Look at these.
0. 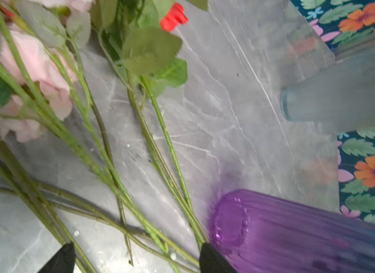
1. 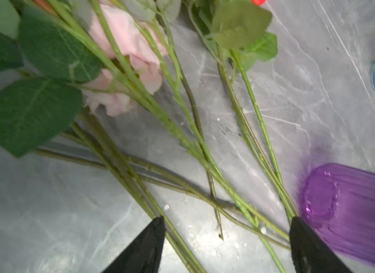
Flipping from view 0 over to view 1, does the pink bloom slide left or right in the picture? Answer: right
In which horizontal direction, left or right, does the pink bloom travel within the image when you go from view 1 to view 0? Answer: left
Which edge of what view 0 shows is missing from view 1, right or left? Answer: right
